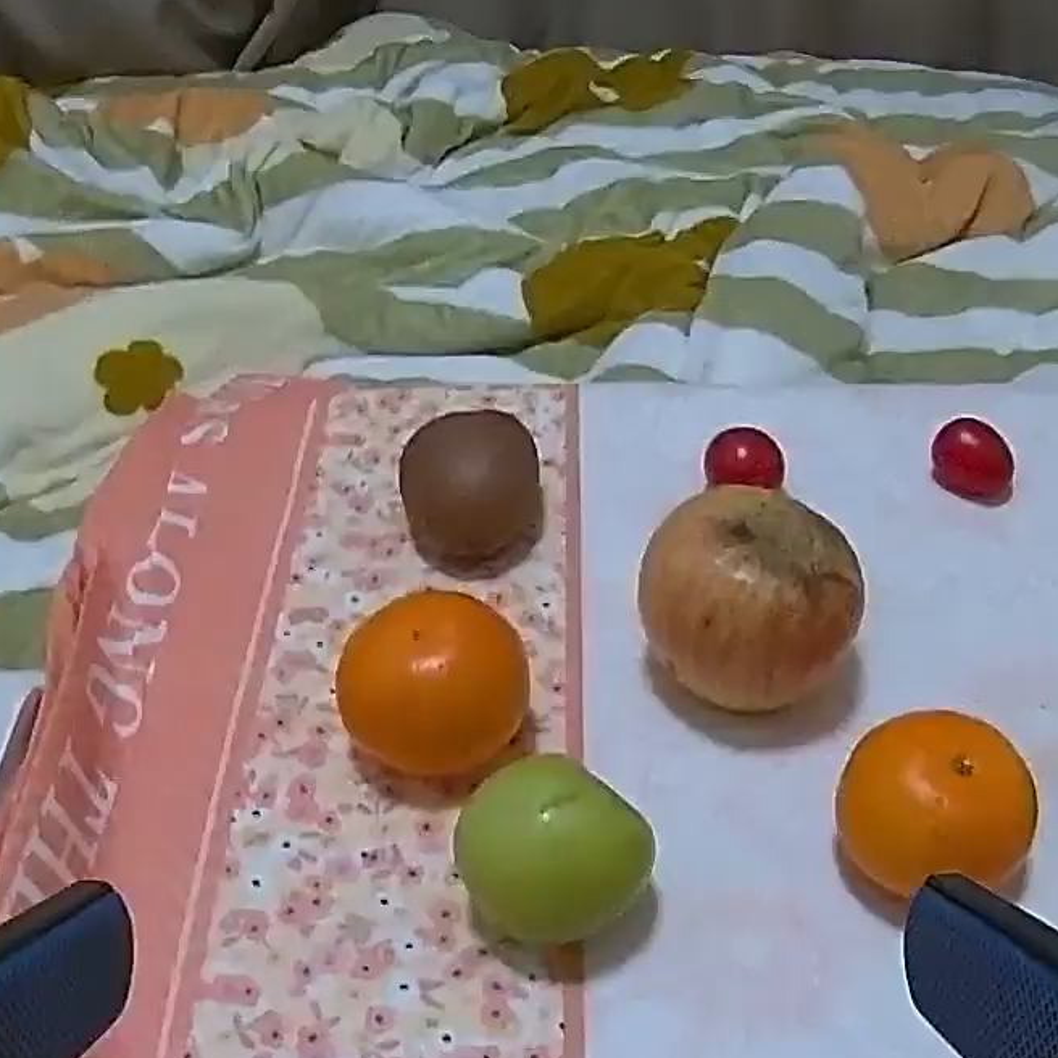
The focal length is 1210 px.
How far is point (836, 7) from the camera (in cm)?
144.4
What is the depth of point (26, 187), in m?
1.018
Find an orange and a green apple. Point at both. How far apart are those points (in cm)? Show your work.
Orange: at (934, 799), depth ≈ 31.3 cm
Green apple: at (552, 850), depth ≈ 30.8 cm
Difference across the image ≈ 10.5 cm
Depth difference = 31.3 − 30.8 = 0.5 cm
Straight-line distance = √(difference across the image² + depth difference²) = √(10.5² + 0.5²) = 10.5 cm
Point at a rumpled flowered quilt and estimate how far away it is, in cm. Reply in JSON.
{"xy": [365, 221], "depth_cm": 101.5}
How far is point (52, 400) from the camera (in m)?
0.834
